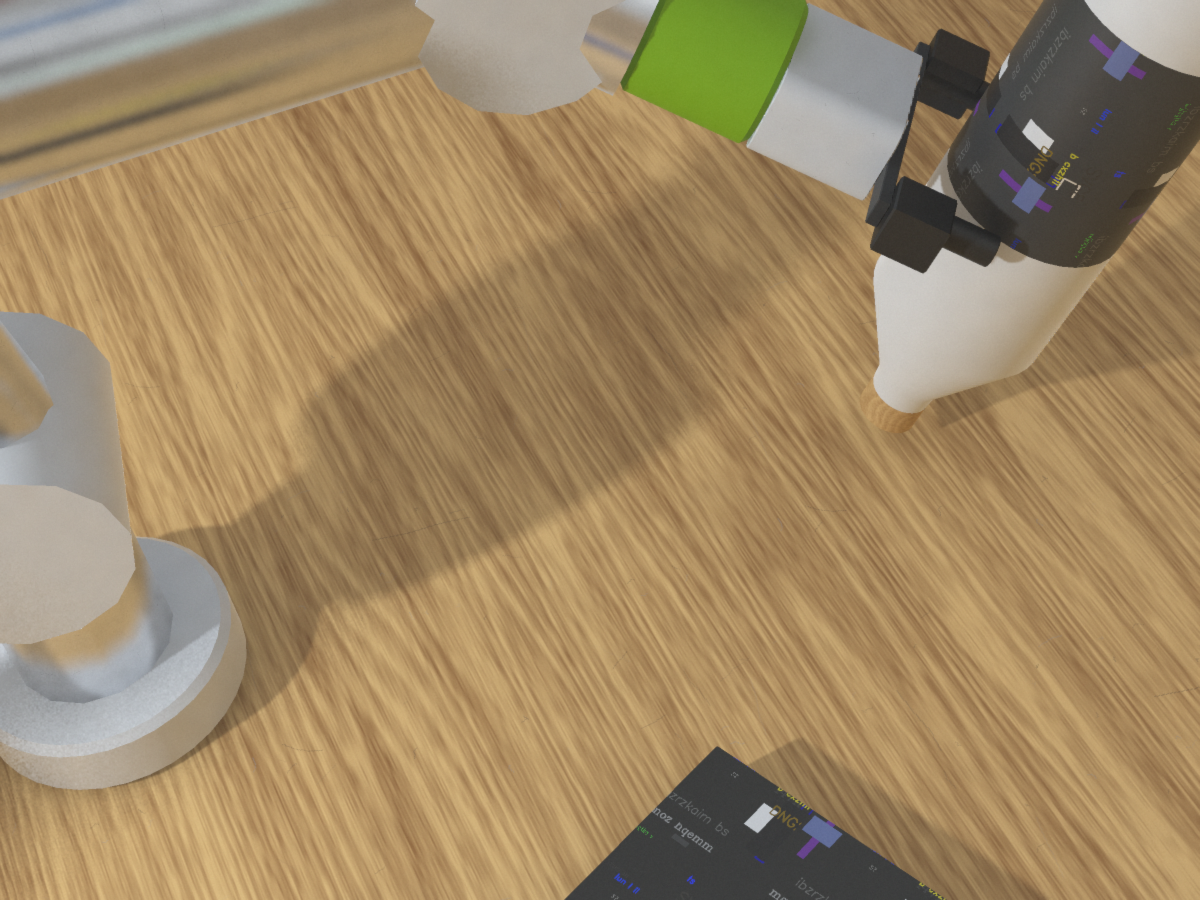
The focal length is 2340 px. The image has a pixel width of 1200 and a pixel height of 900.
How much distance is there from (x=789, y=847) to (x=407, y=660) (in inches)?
9.05

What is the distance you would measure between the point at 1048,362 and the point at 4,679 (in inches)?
21.25

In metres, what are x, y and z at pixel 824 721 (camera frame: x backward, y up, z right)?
(-1.068, -0.124, 0.102)

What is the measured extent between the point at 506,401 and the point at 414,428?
0.166ft

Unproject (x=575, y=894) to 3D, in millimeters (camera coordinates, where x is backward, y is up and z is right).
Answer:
(-998, -189, -10)

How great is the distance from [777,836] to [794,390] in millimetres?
286

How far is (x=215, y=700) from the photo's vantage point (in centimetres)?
111.2

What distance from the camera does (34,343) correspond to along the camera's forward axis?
3.397 feet

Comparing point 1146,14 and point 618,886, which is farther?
point 618,886

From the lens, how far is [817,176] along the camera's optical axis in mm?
1034

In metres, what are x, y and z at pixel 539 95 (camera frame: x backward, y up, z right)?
(-1.023, 0.155, -0.026)

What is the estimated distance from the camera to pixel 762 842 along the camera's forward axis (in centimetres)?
100.0

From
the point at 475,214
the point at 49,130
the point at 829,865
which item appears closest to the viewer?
the point at 49,130

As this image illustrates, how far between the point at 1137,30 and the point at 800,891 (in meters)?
0.378

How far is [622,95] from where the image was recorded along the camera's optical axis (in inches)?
54.75

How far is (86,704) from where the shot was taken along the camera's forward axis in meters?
1.100

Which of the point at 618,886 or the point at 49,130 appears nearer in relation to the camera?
the point at 49,130

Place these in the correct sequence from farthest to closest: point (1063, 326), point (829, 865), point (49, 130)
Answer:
point (1063, 326) → point (829, 865) → point (49, 130)

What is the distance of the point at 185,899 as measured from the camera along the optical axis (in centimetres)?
106.0

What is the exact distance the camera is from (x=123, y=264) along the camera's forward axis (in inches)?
53.65

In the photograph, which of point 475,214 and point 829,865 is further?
point 475,214

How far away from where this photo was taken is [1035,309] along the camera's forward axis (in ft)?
3.439

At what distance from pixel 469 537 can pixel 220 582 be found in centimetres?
12.6
